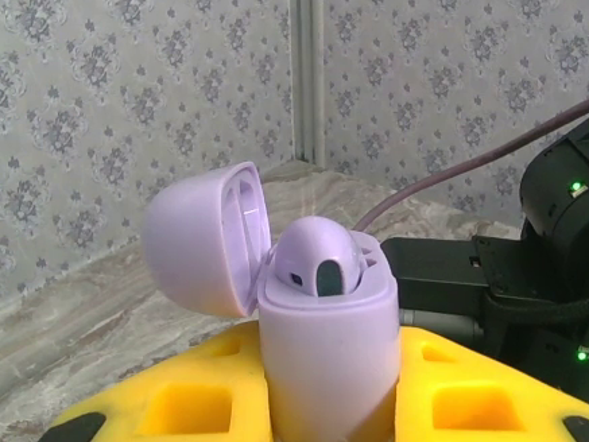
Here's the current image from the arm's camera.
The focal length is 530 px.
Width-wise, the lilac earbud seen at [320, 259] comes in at 0.5 inches.
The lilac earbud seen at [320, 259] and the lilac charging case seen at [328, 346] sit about 0.4 inches from each other.
